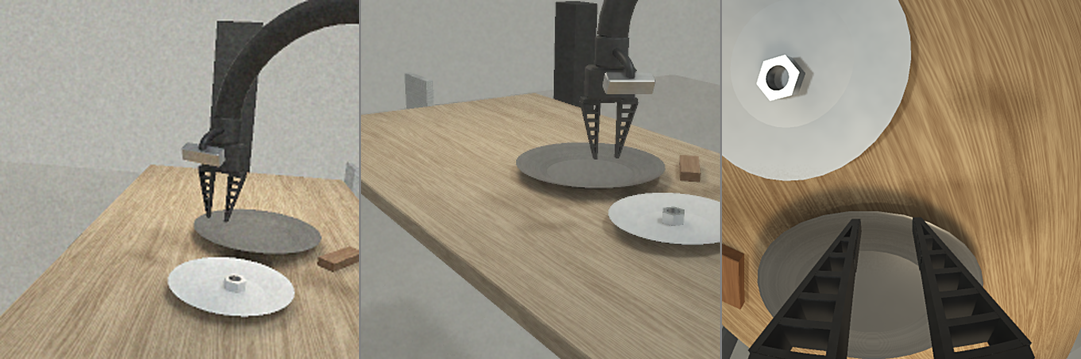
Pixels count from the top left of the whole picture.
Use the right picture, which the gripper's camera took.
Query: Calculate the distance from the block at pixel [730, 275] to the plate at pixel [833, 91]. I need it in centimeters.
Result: 24.5 cm
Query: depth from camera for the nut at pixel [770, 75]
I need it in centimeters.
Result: 15.9 cm
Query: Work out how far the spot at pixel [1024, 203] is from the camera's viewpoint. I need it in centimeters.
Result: 23.8 cm
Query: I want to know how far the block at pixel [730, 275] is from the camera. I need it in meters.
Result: 0.223 m
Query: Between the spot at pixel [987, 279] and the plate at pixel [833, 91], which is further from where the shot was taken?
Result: The spot at pixel [987, 279]
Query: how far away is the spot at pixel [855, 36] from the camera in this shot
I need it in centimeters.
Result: 16.3 cm
